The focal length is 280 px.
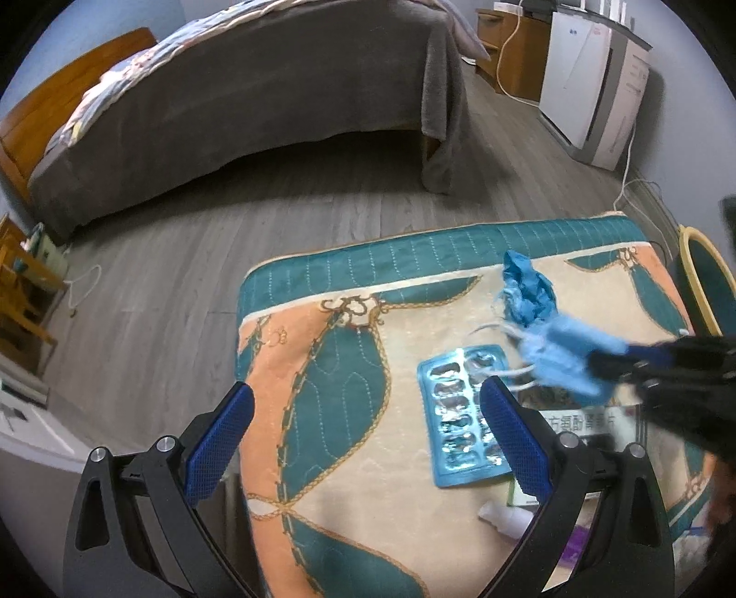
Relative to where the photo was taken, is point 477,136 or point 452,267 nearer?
point 452,267

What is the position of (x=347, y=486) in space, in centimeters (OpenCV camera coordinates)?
(-1.5, 12.7, 16.7)

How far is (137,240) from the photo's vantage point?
0.69 m

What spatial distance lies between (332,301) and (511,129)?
1054mm

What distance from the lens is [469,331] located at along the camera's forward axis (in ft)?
0.71

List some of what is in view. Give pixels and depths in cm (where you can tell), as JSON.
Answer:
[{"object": "purple spray bottle", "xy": [511, 520], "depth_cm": 12.7}, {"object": "yellow-rimmed green bin", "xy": [704, 276]}, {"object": "bed", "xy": [253, 101], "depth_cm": 48.9}, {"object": "white appliance", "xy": [594, 78]}, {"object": "white medicine box", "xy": [594, 423], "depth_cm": 14.3}, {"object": "mask", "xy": [561, 354], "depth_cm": 15.7}]

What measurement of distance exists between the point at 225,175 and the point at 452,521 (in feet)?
3.29

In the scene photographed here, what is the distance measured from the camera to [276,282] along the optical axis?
249 mm

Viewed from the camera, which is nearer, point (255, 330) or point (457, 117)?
point (255, 330)

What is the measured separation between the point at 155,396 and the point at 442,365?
56.9 cm

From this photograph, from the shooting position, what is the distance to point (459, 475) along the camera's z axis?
16.2cm

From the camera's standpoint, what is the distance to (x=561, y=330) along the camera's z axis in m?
0.15

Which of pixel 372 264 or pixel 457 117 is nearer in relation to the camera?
pixel 372 264

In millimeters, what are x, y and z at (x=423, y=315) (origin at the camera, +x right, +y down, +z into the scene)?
(44, 10, 225)

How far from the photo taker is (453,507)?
0.15 meters

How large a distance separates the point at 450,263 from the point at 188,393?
50.7cm

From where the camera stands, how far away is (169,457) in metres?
0.06

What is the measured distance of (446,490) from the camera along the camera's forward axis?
16.1 centimetres
